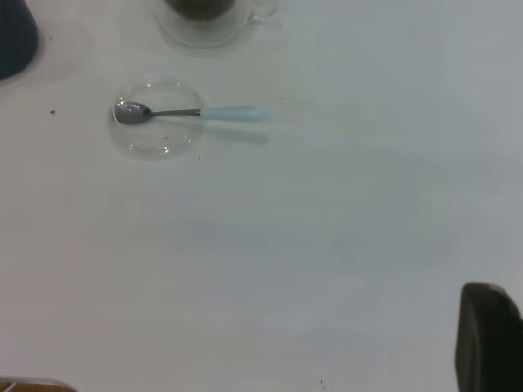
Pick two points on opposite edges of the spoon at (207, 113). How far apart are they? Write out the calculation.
Physical size ~ 13.5 cm
Endpoints: (114, 113), (261, 113)
Apparent size = 261 - 114 = 147 px
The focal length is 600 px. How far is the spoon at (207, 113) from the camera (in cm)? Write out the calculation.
Depth = focal length * physical size / apparent size = 600 * 13.5 / 147 = 55.1 cm
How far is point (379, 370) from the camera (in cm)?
45.0
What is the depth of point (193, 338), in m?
0.458
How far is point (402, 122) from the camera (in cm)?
57.1
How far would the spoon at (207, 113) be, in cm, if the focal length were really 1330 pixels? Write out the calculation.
Depth = focal length * physical size / apparent size = 1330 * 13.5 / 147 = 122.1 cm
